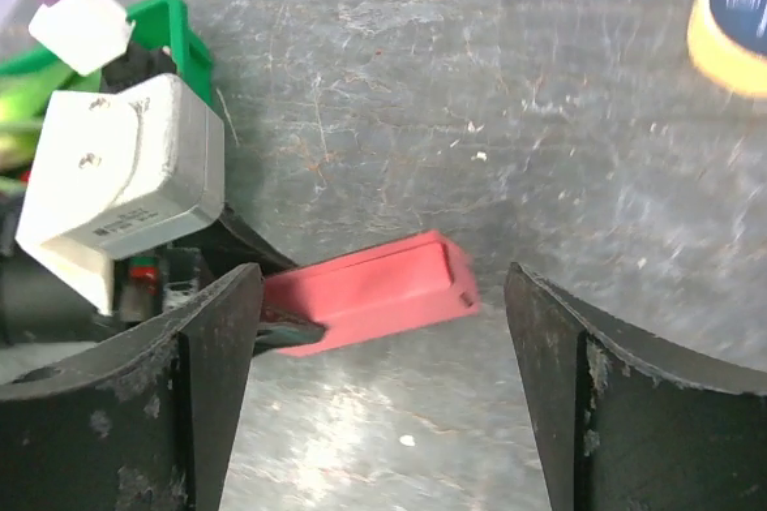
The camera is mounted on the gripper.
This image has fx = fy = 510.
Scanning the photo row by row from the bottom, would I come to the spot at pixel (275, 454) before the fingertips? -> Yes.
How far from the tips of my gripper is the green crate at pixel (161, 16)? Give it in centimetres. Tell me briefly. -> About 40.3 cm.
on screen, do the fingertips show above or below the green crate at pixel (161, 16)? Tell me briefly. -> The fingertips appear below the green crate at pixel (161, 16) in the camera image.
